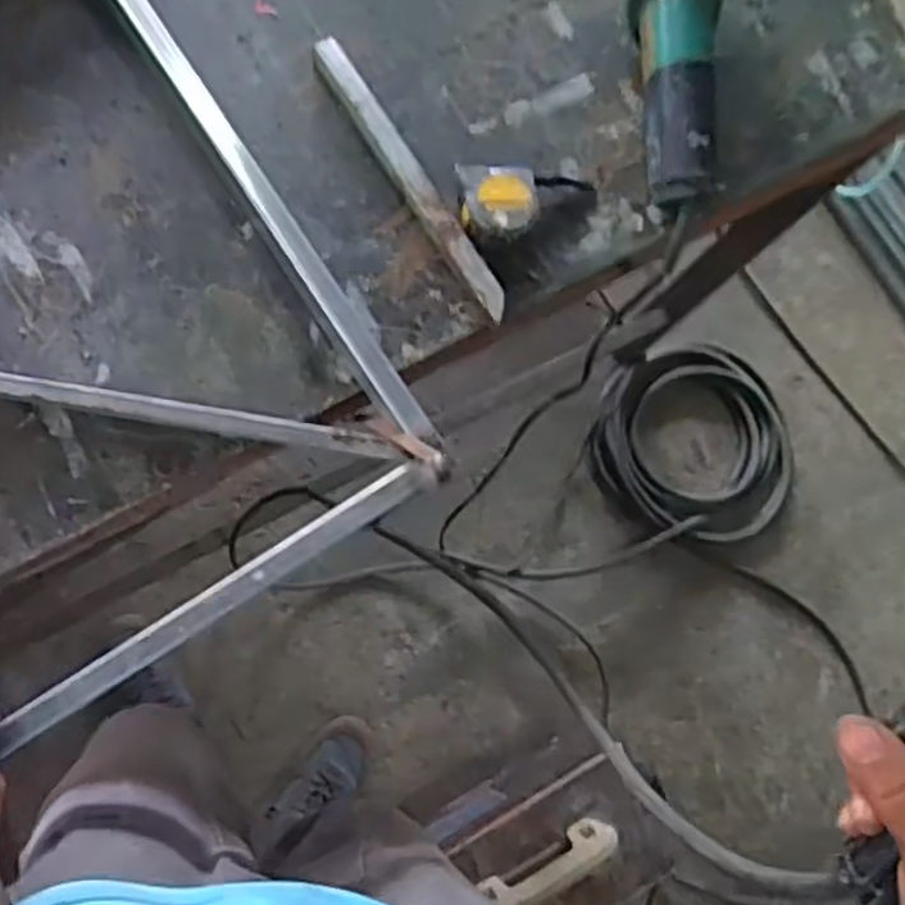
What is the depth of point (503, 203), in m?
0.688
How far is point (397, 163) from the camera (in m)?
0.698
